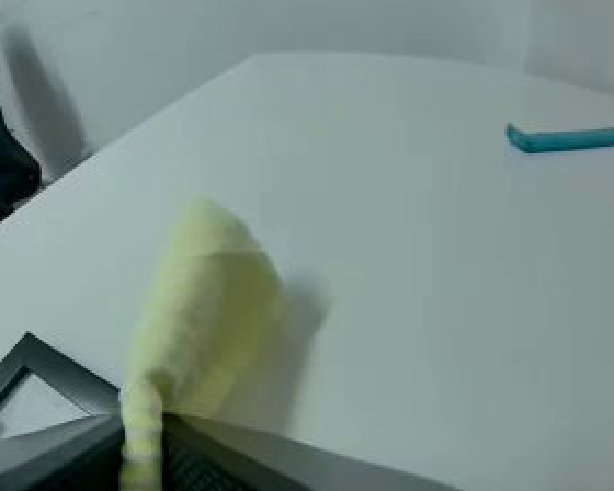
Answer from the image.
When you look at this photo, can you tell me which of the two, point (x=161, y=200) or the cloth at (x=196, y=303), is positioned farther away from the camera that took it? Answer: point (x=161, y=200)
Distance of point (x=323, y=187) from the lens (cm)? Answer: roughly 22.9 cm
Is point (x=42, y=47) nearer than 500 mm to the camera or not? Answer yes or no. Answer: no
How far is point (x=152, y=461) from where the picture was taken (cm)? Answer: roughly 8.0 cm
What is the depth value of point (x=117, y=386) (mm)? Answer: roughly 111 mm
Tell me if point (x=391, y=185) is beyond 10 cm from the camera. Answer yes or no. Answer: yes
